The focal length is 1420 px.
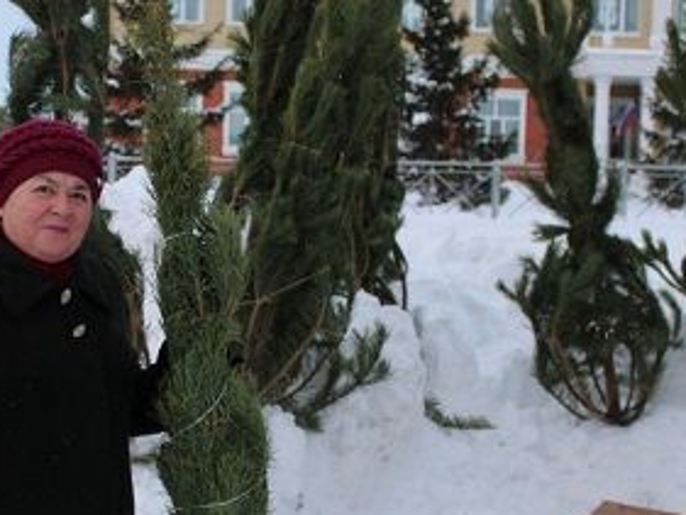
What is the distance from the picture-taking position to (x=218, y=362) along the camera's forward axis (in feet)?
10.5

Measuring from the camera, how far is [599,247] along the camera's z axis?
748 centimetres

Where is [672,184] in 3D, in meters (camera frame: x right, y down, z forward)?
(4.09, -0.90, 18.22)

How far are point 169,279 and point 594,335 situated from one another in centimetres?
451

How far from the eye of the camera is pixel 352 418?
6.73 m

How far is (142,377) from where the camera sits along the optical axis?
3467 millimetres

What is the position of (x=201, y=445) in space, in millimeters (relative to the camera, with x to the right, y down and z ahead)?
(-318, 422, 3158)

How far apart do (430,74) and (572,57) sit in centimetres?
2221

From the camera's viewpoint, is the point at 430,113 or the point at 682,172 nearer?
the point at 682,172

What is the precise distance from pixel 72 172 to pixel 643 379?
480 cm

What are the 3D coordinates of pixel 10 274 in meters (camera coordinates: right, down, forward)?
(-0.76, 0.04, 3.18)

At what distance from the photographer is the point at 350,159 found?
6.72 metres

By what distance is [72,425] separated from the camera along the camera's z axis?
321cm

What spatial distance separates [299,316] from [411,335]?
130 centimetres

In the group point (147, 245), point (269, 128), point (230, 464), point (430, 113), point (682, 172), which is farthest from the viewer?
point (430, 113)

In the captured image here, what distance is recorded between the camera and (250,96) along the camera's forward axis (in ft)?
21.2

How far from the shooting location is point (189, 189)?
130 inches

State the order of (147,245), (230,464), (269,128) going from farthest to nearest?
(147,245), (269,128), (230,464)

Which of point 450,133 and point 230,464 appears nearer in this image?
point 230,464

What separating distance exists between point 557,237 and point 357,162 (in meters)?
1.39

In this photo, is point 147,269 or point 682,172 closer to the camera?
point 147,269

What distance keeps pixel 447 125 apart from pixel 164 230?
87.2 ft

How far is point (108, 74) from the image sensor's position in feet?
18.8
